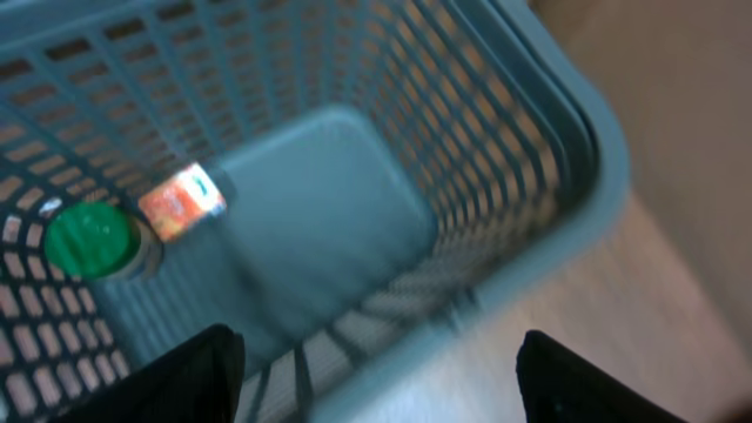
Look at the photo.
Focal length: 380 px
Identify whether the green disc is left or right of the gripper in the image.
=> left
Is the grey basket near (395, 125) on the gripper's right or left side?
=> right
